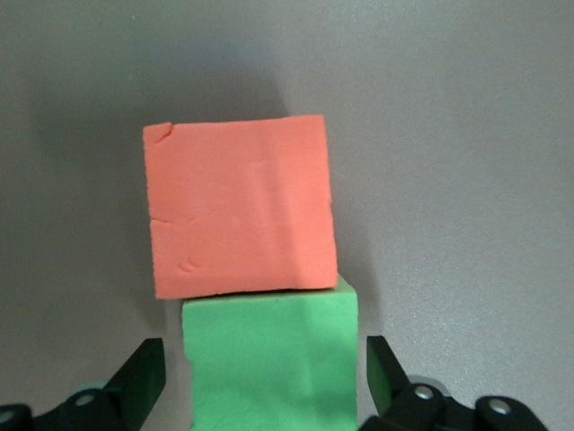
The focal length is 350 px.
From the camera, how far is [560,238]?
164mm

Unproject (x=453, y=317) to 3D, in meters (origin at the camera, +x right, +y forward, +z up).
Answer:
(0.080, 0.168, -0.049)

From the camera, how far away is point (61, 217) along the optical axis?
18.4 centimetres

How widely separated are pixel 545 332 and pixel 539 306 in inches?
0.50

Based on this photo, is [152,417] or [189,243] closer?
[189,243]

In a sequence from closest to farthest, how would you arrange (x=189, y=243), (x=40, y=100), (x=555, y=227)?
1. (x=189, y=243)
2. (x=555, y=227)
3. (x=40, y=100)

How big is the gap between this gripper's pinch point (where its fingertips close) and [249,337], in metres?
0.056

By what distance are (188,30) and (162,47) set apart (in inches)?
0.65

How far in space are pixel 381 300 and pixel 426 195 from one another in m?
0.056

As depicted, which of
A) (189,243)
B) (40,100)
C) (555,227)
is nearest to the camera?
(189,243)

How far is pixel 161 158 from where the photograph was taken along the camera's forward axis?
4.46 inches

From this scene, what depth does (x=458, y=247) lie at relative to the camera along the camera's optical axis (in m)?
0.168

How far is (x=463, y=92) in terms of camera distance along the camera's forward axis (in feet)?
0.560

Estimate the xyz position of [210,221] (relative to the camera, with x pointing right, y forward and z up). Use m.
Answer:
(-0.025, 0.112, -0.001)

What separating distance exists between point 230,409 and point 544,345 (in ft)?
0.498

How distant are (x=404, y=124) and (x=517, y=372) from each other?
5.22 inches

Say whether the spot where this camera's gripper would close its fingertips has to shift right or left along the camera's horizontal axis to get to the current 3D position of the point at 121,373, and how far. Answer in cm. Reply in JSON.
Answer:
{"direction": "left", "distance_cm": 4.7}

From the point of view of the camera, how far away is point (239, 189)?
0.371 feet

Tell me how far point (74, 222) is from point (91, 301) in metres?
0.043

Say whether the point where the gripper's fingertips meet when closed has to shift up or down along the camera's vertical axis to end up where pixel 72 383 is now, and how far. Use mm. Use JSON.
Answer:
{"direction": "down", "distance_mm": 29}

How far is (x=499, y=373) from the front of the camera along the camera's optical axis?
16.7cm

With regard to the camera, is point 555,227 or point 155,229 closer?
point 155,229

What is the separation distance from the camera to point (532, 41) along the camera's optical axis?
6.65 inches

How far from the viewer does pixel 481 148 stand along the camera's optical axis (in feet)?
0.554

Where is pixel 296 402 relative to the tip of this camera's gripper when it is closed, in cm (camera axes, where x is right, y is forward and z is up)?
(1.3, -5.2, 0.0)

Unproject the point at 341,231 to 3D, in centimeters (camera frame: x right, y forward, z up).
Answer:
(2.6, 17.4, -0.7)

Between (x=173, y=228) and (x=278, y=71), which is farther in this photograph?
(x=278, y=71)
